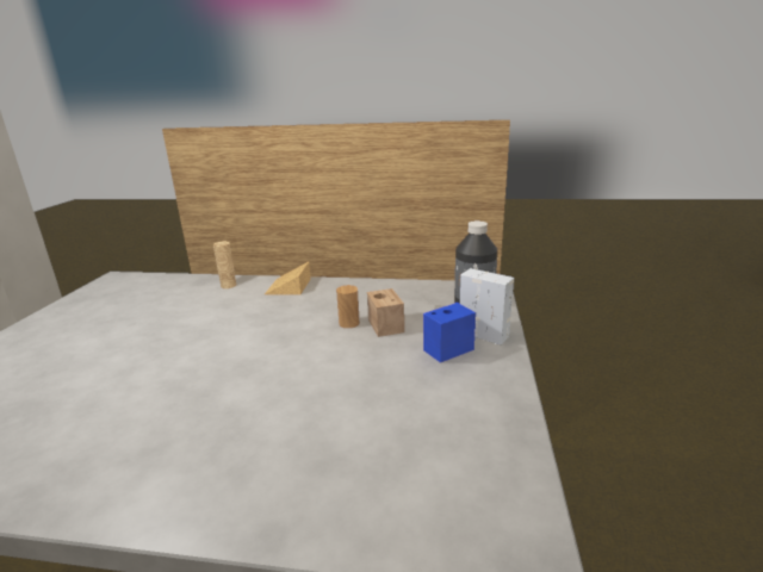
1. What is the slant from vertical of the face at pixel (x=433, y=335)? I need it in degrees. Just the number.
0
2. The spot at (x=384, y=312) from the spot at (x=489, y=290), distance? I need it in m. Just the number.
0.157
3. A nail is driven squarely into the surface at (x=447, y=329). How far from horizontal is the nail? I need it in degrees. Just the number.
1
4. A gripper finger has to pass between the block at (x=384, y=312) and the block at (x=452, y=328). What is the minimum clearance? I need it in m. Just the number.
0.060
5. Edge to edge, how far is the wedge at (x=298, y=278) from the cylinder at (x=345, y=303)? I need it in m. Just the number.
0.138
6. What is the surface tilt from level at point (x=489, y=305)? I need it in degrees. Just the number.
90
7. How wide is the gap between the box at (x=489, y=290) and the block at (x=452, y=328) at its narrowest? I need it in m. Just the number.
0.018
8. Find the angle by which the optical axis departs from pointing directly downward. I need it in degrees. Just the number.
67
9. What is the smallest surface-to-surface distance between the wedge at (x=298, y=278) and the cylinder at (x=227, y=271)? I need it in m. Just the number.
0.070
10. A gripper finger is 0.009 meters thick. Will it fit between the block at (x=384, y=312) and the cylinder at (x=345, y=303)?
Yep
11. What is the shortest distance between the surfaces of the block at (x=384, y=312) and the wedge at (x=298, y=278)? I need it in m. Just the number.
0.169
